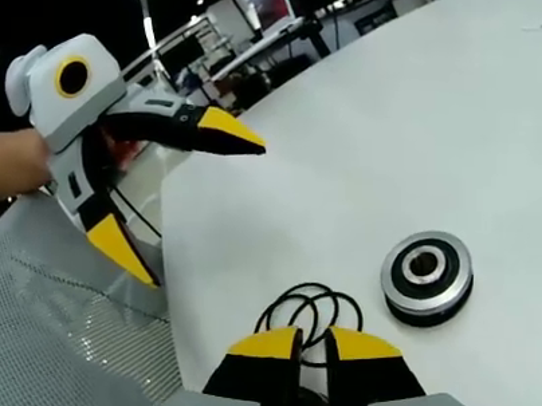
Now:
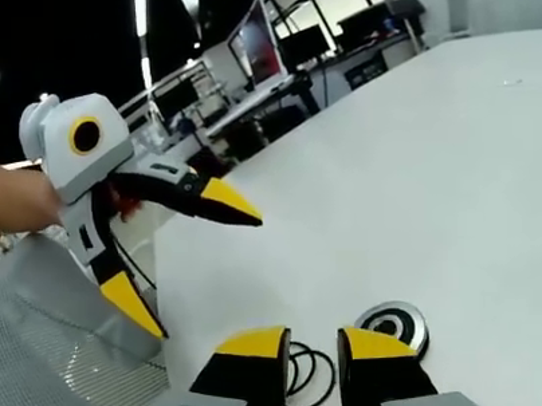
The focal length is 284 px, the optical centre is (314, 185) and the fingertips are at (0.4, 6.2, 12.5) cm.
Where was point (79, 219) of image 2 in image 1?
[68, 166]
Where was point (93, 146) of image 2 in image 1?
[81, 88]
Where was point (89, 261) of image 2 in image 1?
[77, 209]
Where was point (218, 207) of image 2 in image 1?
[216, 136]
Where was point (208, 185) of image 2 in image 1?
[206, 114]
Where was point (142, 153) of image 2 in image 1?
[136, 91]
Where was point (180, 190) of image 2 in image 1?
[176, 123]
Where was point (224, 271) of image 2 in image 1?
[229, 210]
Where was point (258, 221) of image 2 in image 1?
[261, 149]
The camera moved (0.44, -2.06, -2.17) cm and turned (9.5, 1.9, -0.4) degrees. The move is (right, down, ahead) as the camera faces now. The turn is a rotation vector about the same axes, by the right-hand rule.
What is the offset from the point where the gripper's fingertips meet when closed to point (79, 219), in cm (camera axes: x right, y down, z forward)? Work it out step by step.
Same point in image 1: (68, 166)
Lens distortion: too large to triangulate
Depth ≈ 15.0 cm
Right of the camera ≈ -16.7 cm
Down from the camera ≈ 2.4 cm
Offset = (right, down, depth) - fingertips = (-16.7, 2.4, 15.0) - (0.4, 6.2, 12.5) = (-17.1, -3.8, 2.5) cm
Between the fingers? no
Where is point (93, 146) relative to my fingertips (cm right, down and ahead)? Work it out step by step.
Same point in image 1: (81, 88)
Lens distortion: too large to triangulate
Depth ≈ 15.9 cm
Right of the camera ≈ -16.1 cm
Down from the camera ≈ -2.8 cm
Offset = (right, down, depth) - fingertips = (-16.1, -2.8, 15.9) - (0.4, 6.2, 12.5) = (-16.5, -9.0, 3.4) cm
Between the fingers? no
